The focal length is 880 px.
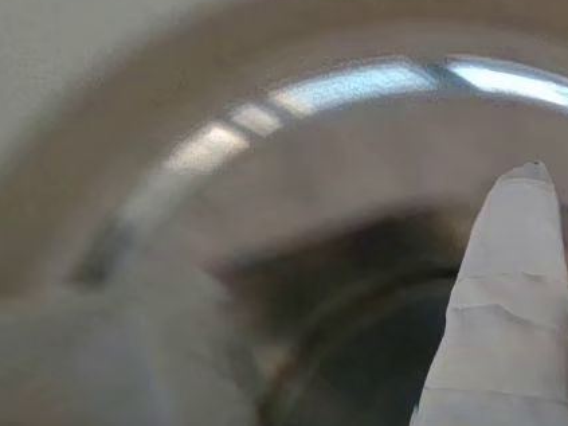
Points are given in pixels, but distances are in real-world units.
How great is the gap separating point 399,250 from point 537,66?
72 millimetres

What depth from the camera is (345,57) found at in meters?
0.28

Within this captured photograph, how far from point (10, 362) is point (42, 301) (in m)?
0.02

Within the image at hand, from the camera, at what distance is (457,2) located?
279 millimetres

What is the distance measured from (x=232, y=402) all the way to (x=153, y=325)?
0.03 m

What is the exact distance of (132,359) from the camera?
0.850 ft

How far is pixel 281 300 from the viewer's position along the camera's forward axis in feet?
0.86

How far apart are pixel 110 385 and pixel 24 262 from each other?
0.05m

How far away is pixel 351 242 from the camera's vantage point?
26.3 cm

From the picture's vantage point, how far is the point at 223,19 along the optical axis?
302 mm

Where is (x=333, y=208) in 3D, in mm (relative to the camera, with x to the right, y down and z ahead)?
(16, -1, 268)

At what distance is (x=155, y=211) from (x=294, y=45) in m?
0.07

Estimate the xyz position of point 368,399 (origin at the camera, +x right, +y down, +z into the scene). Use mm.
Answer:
(24, 53, 246)

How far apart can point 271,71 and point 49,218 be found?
82 millimetres

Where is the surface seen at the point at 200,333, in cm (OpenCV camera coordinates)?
(-2.2, 3.5, 26.0)

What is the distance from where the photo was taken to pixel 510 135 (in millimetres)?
261

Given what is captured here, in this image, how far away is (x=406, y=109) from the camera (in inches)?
10.69

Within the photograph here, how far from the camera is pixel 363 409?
246 mm
